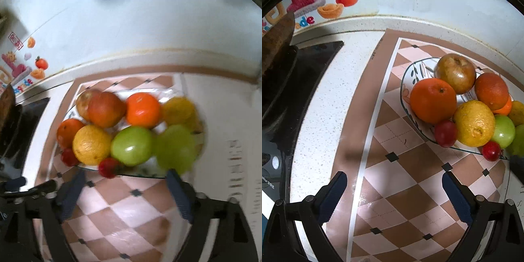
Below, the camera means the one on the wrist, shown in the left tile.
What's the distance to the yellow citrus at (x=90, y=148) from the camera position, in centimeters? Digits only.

15.8

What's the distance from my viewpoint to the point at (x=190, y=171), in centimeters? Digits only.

17.2

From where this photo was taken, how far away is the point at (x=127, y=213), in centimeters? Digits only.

16.3

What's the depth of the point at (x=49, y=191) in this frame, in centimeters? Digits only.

12.3

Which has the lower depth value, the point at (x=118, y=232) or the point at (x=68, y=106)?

point at (x=118, y=232)

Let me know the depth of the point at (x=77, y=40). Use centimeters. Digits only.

24.7

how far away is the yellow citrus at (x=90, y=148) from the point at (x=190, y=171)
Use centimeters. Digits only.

15.2

